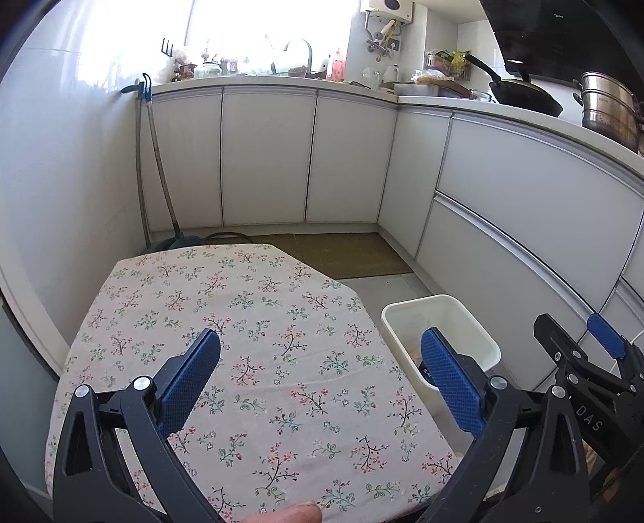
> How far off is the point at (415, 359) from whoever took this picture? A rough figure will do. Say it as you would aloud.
Six hundred thirty-one millimetres.
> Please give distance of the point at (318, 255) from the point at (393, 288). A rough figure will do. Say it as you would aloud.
Three hundred seventy-three millimetres.
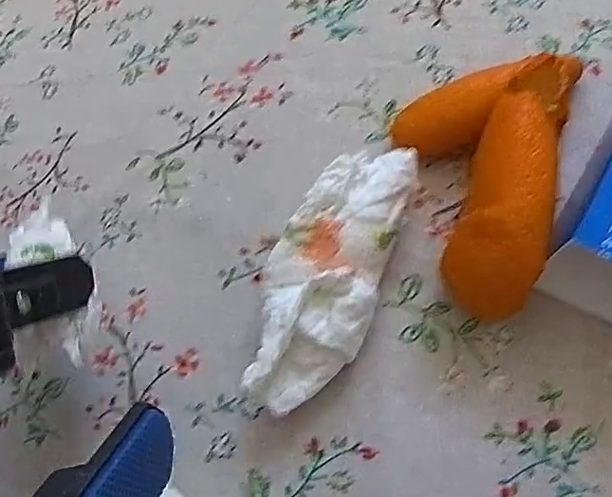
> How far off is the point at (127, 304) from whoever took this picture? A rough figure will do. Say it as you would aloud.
Two hundred thirty millimetres.
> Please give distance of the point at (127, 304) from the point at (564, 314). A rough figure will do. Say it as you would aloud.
One hundred sixty-eight millimetres.
